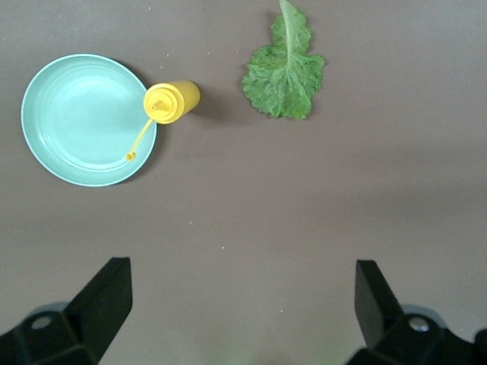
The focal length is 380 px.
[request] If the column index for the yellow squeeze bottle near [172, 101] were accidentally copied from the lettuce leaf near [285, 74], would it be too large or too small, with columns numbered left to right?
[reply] too large
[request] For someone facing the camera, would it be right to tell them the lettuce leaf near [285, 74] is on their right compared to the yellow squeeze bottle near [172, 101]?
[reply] no
